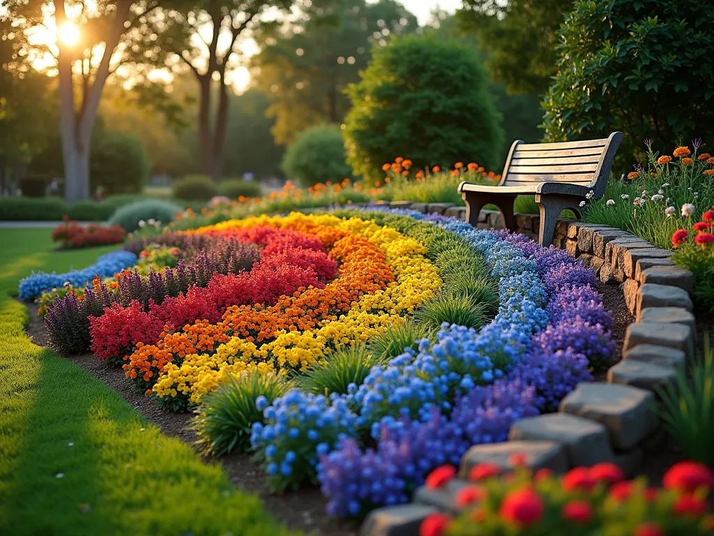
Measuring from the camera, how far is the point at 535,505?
1739 millimetres

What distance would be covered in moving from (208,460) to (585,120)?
5.95 m

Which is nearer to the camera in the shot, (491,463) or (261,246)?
(491,463)

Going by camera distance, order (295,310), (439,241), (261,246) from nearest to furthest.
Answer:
(295,310)
(439,241)
(261,246)

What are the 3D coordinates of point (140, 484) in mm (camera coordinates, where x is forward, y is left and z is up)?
(2951, 1083, -1079)

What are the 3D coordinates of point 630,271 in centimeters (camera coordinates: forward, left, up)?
(430, -199, -3)

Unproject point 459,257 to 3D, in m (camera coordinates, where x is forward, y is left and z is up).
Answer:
(5.83, -1.02, 0.10)

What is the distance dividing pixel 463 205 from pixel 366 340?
433 cm

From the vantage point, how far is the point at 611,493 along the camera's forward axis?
211 cm

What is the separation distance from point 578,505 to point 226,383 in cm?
264

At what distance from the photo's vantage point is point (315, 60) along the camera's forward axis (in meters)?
38.4

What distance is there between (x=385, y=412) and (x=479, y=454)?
716 millimetres

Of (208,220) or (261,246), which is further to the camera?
(208,220)

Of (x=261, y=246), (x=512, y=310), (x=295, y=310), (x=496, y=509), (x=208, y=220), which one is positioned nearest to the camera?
(x=496, y=509)

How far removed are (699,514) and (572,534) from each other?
0.39 meters

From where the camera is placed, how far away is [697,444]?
2496 millimetres

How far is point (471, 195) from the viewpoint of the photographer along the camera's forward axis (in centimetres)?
709

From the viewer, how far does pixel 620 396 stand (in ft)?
8.80

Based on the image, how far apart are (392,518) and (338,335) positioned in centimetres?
250

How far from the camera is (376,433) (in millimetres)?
2834

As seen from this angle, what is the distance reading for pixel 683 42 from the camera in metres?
6.35

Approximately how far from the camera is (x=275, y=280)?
5742 mm

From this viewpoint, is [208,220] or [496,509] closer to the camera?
[496,509]
